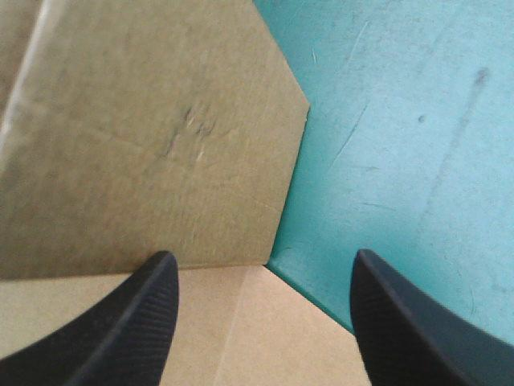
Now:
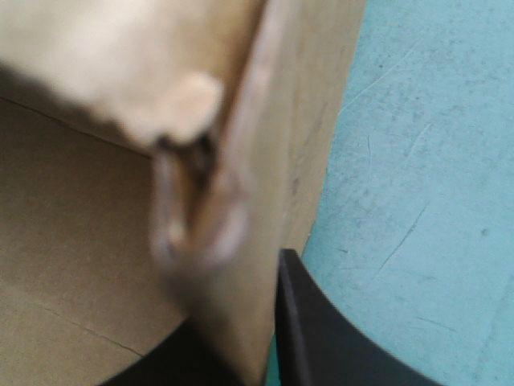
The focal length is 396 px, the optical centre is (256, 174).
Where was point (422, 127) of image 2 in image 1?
[360, 27]
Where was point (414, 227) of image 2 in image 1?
[356, 126]
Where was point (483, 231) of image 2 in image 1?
[419, 118]
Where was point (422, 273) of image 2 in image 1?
[365, 165]
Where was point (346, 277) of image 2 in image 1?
[301, 179]
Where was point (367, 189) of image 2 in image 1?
[313, 99]
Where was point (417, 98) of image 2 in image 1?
out of view
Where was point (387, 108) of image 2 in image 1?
[327, 15]
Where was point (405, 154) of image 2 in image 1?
[346, 59]
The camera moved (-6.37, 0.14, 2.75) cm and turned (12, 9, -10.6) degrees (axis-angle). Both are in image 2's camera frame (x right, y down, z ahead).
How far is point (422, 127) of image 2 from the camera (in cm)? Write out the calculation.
Same point in image 1: (360, 27)
Lens distortion: small
Without the rotation = (360, 27) rotated by (-12, -9, 10.6) degrees = (308, 133)
Shift in x = 308 − 422 = -114 px
Pixels from centre = 308 − 256 = 52 px
Depth = (focal length × move right − pixels from centre × move ahead) / shift = (396 × (-6.37) − 52 × 2.75) / (-114) = (-2522.52 − 143) / (-114) = -2665.52 / (-114) = 23.4 cm
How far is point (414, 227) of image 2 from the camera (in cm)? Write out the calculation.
Same point in image 1: (356, 126)
Lens distortion: small
Without the rotation = (356, 126) rotated by (-12, -9, 10.6) degrees = (291, 222)
Shift in x = 291 − 414 = -123 px
Pixels from centre = 291 − 256 = 35 px
Depth = (focal length × move right − pixels from centre × move ahead) / shift = (396 × (-6.37) − 35 × 2.75) / (-123) = (-2522.52 − 96.25) / (-123) = -2618.77 / (-123) = 21.3 cm
